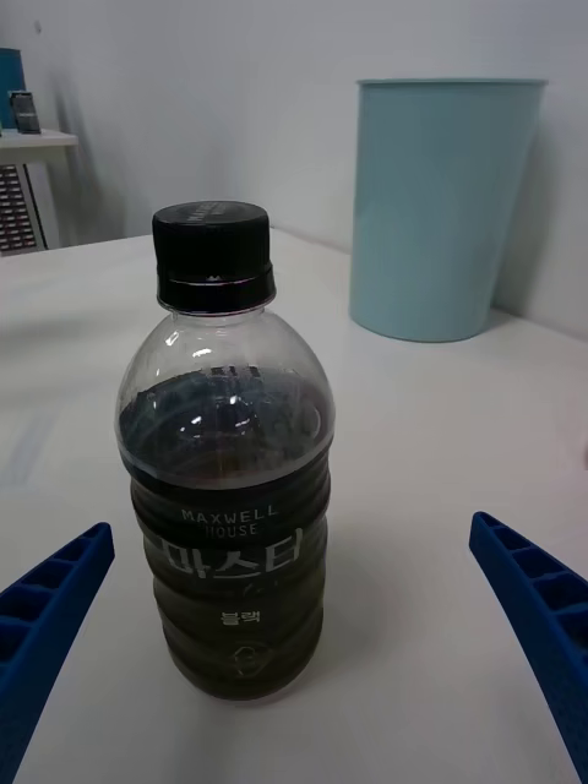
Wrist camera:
Query: How far should the jaws open to grab the bottle at 227,491? I need it in centimeters. Tell me briefly.
Result: Measured across, the bottle at 227,491 comes to 6.2cm.
Query: From where this photo was taken, how far away is the bottle at 227,491? I need it in centimeters. Tell me briefly.
Result: The distance between the lens and the bottle at 227,491 is 13.0cm.
